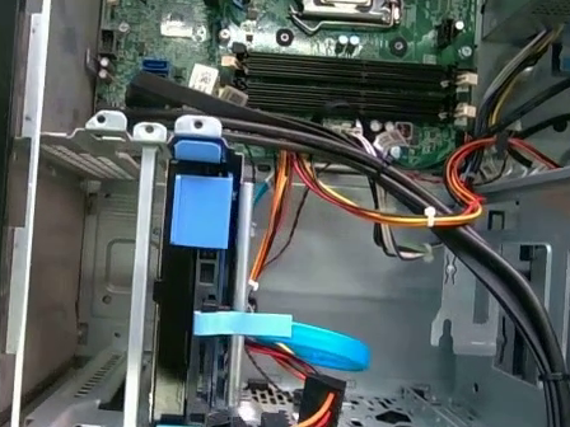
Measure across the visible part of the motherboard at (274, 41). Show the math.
Real span ≈ 24.1 cm
Endpoints: (100, 36), (473, 47)
Span in pixels = sqrt((473 - 100)^2 + (47 - 36)^2) = 373 px
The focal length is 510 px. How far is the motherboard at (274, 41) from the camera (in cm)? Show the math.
Depth = focal length * real span / span in pixels = 510 * 24.1 / 373 = 33.0 cm
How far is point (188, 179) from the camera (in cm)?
18.5
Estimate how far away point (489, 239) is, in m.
0.296
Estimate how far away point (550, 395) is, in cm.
20.3
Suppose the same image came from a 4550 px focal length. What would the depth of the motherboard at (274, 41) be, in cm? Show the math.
Depth = focal length * real span / span in pixels = 4550 * 24.1 / 373 = 294.0 cm
